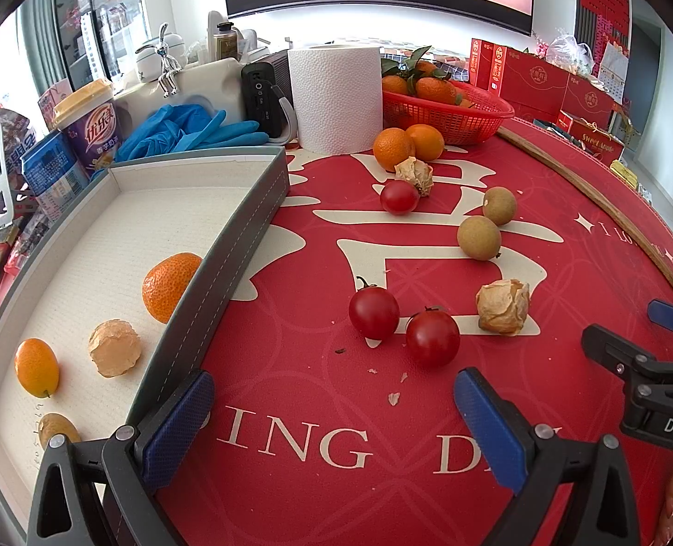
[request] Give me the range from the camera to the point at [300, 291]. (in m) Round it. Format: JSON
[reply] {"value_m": 0.14}
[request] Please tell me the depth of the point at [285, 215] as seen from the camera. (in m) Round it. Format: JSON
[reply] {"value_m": 0.18}
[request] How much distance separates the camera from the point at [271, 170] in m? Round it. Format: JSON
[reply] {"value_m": 0.16}
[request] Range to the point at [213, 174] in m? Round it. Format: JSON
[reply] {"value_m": 0.20}
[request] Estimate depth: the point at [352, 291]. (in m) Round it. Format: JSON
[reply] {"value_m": 0.14}
